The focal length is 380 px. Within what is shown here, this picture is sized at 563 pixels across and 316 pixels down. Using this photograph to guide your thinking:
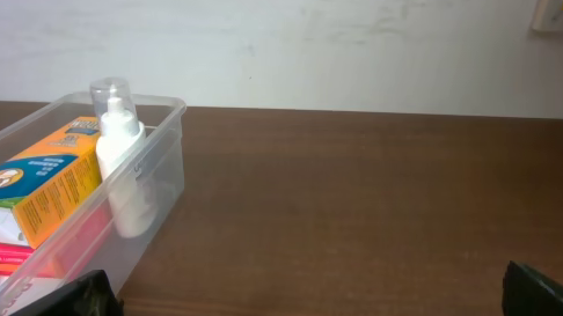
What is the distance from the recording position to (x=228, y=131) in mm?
553

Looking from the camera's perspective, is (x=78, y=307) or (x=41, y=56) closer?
(x=78, y=307)

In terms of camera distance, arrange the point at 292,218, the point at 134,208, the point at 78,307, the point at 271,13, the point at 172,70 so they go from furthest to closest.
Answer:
the point at 172,70, the point at 271,13, the point at 292,218, the point at 134,208, the point at 78,307

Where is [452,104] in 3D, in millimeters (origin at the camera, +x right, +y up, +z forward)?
(283, 88, 611)

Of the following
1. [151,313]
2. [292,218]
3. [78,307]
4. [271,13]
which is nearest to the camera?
[78,307]

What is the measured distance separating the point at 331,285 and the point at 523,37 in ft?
1.618

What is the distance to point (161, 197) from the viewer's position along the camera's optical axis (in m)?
0.364

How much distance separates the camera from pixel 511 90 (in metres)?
0.592

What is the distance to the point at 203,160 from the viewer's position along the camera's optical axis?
0.483 metres

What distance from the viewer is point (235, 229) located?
0.368 meters

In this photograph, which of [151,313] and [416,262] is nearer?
[151,313]

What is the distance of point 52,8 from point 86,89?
0.131 metres

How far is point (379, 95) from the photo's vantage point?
0.611 metres

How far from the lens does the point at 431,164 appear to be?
1.563ft

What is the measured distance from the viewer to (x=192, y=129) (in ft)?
1.838

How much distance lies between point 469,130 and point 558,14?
8.06 inches

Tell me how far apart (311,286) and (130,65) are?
480 millimetres

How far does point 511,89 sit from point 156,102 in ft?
1.773

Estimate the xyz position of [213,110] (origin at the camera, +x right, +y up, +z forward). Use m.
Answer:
(-0.111, 0.078, 0.622)

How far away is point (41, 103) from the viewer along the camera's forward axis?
25.14 inches

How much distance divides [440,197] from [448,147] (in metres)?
0.130

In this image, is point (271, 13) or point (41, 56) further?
point (41, 56)

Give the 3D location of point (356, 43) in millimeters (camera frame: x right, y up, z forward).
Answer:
(115, 176, 571)
